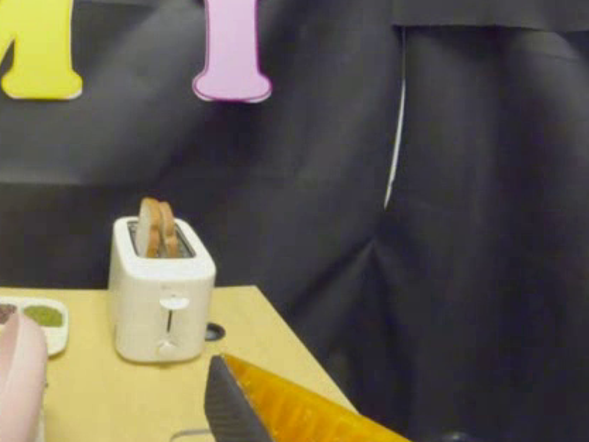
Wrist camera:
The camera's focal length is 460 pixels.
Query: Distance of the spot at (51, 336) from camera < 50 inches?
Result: yes
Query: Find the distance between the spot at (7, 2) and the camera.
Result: 21.7 inches
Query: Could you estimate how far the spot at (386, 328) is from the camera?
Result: 39.3 inches
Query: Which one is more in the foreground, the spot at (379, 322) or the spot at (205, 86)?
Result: the spot at (205, 86)
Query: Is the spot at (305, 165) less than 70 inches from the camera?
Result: yes
